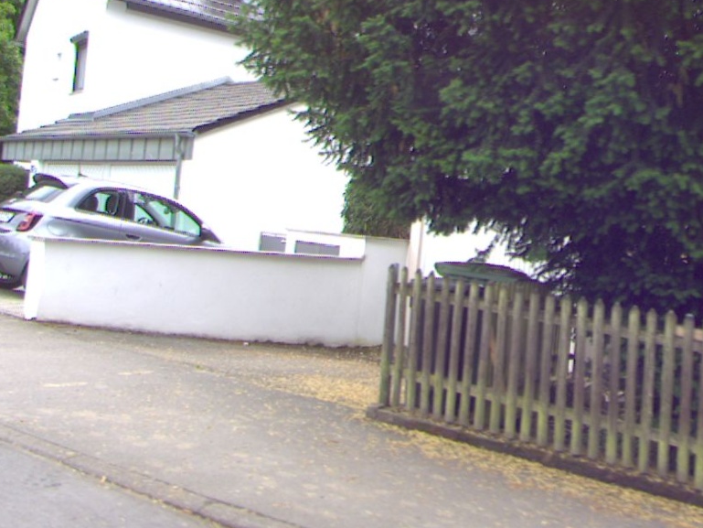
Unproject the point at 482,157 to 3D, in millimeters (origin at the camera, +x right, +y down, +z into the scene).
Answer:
(811, -634, 5558)

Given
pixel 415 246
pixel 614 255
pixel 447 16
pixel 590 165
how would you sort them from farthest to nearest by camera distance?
pixel 415 246 > pixel 614 255 > pixel 590 165 > pixel 447 16

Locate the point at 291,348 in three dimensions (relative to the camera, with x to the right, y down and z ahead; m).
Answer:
(-0.71, 1.01, 11.87)

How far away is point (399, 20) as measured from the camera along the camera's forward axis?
6507mm

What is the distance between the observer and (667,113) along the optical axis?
5.42 metres

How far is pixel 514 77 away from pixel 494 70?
0.61 ft

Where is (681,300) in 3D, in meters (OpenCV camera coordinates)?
(2.31, 0.25, 6.07)

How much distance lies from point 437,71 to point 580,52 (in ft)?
3.34

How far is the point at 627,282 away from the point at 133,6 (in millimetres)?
16593

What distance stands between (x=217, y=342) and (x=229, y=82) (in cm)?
1231

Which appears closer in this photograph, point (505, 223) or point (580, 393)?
point (505, 223)

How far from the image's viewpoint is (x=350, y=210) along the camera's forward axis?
1504cm

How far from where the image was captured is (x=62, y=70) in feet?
77.1

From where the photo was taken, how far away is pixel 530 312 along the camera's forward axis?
568 centimetres

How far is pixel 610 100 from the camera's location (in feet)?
15.8

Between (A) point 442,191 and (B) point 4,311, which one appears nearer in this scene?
(A) point 442,191

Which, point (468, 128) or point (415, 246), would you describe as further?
point (415, 246)

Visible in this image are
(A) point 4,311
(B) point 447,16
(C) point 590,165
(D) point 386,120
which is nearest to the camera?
(B) point 447,16

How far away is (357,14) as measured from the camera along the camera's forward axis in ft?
19.8

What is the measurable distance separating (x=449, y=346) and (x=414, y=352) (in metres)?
0.26

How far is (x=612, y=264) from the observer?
23.0 ft

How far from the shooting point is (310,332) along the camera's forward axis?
12.3m

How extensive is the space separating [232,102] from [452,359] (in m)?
12.8
